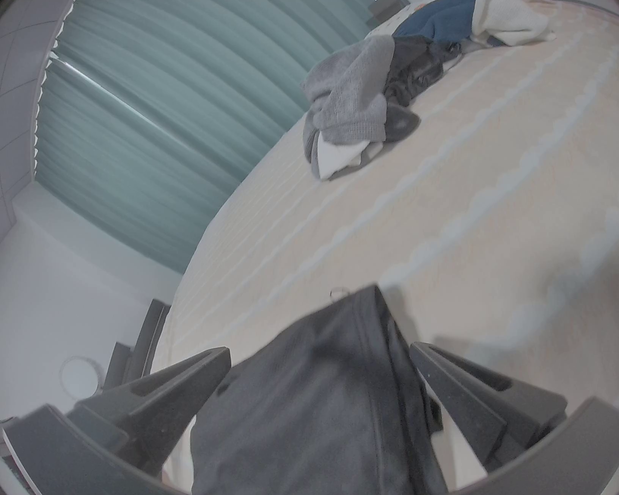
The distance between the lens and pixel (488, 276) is 88 millimeters.
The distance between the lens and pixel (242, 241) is 476 millimeters.
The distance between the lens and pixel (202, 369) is 67 millimeters.
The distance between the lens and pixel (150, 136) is 1191 millimeters.
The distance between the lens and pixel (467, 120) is 147 millimeters.
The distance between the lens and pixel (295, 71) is 1034 millimeters.
